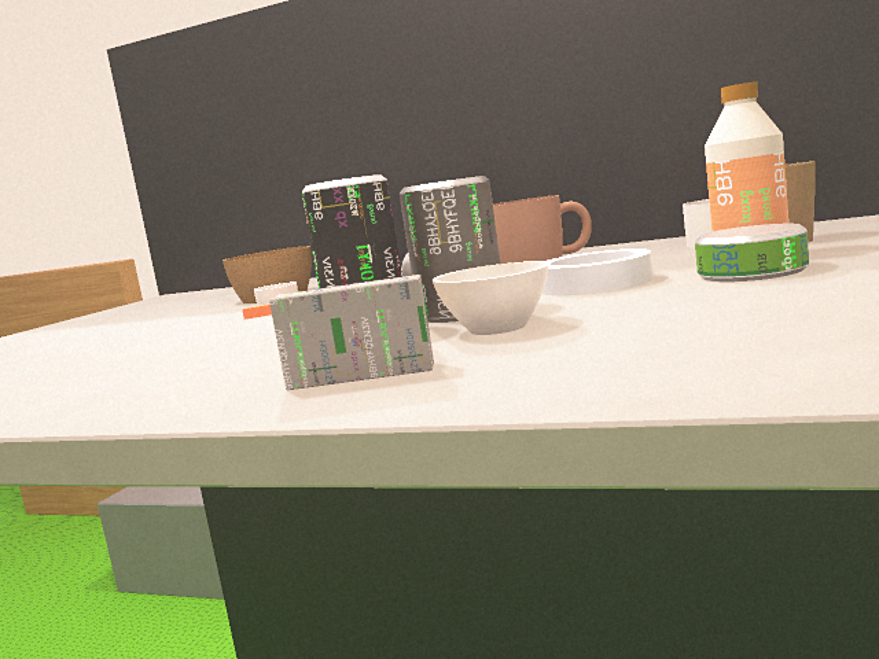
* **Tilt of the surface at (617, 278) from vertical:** 0°
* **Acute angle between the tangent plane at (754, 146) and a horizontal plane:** 90°
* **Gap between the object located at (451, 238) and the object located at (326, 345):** 13.6 cm
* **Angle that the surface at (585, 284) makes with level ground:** 90°
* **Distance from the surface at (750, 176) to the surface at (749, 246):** 10.3 cm
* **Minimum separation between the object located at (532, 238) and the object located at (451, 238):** 14.7 cm
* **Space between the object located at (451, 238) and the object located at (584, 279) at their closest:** 4.7 cm
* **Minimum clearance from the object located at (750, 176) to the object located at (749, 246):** 0.5 cm
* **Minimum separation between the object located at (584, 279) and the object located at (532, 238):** 6.9 cm
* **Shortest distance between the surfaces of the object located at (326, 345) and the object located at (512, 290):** 5.4 cm
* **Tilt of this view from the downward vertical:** 80°
